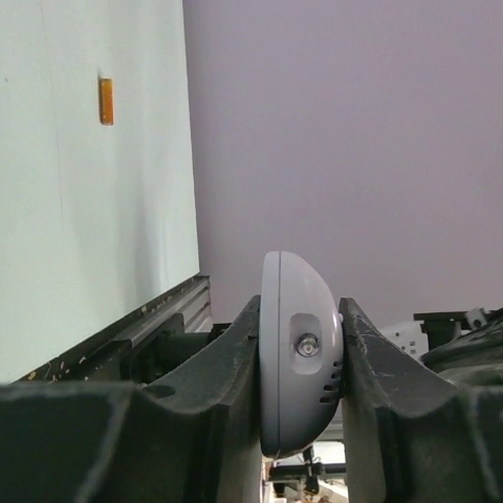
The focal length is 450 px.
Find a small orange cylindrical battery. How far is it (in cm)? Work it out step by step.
Pixel: (106, 84)
Edge pixels: (105, 78), (107, 123)
Span in pixels = √((107 - 105)² + (123 - 78)²) = 45 px
True span ≈ 4.3 cm
Depth = focal length × true span / span in pixels = 450 × 4.3 / 45 = 43.0 cm
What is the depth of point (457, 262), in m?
0.840
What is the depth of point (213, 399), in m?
0.071
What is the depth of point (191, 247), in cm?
74.9
